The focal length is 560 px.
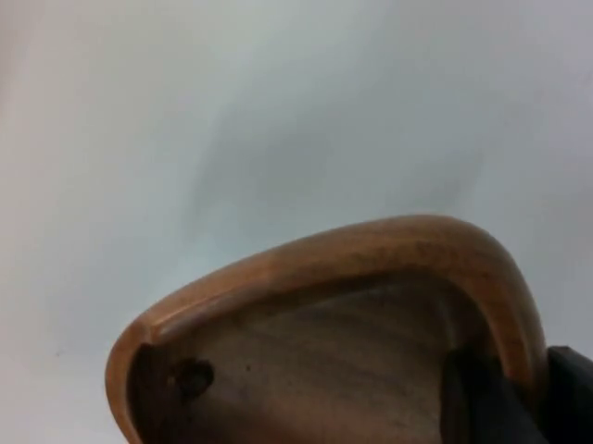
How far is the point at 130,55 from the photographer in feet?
0.709

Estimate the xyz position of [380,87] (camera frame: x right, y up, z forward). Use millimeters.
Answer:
(32, 57, 213)

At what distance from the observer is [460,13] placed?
20.9 cm

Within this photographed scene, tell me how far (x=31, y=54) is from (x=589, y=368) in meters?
0.214

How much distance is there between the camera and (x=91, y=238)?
224 mm

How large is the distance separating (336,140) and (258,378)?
0.107 meters

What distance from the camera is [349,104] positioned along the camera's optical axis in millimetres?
214

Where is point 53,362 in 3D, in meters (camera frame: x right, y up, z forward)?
(-0.098, -0.050, 0.230)

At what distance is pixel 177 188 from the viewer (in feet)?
0.722

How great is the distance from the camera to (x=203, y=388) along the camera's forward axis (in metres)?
0.138

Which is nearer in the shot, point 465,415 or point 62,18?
point 465,415

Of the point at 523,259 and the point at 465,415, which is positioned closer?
the point at 465,415

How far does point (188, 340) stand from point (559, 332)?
0.495ft

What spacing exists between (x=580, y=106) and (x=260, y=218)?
0.411 feet

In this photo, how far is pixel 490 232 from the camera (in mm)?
215

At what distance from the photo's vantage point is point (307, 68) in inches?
8.40

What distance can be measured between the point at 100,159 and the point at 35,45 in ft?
0.161

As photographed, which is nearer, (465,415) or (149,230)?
(465,415)

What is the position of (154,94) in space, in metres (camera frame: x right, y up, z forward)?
(-0.054, 0.055, 0.217)

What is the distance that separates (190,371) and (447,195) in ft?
0.406

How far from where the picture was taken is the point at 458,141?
0.213m
